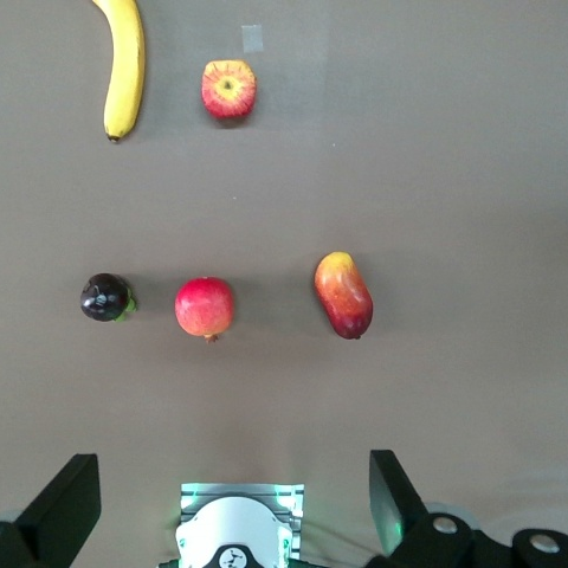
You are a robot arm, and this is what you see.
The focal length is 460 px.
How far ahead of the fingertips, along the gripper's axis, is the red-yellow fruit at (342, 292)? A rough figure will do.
436 mm
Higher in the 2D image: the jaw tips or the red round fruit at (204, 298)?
the red round fruit at (204, 298)
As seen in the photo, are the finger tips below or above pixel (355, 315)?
below
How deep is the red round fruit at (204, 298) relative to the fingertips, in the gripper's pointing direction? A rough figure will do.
415 mm
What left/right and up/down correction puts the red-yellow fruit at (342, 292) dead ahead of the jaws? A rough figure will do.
right 108 mm / up 19 mm
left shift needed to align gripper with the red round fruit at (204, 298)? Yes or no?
yes
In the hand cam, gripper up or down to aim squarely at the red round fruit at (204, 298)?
up
